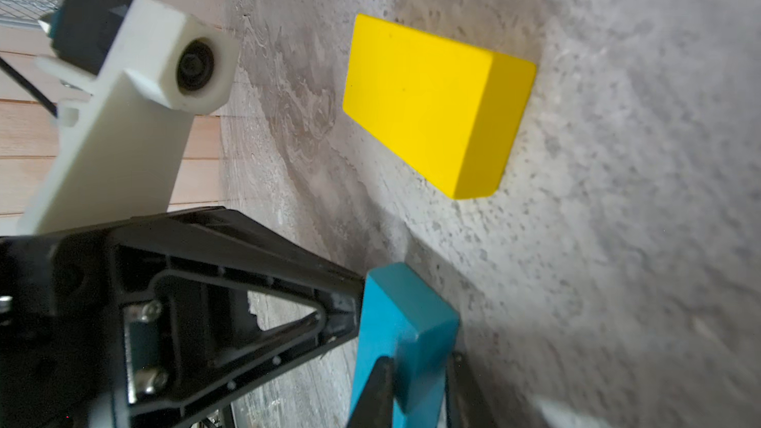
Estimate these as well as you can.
Prompt: How far do you have to raise or lower the gripper, in its own frame, to point straight at the yellow block at [438, 94]?
Response: 6.9cm up.

Prompt: Needed: the hand-frame displacement taking the fingertips to the light blue block at [410, 322].
Response: 0.4cm left, 1.8cm up and 0.1cm forward.

Prompt: What is the remaining forward travel for the fingers to reach the yellow block at [438, 94]?
Response: Roughly 1.5cm.

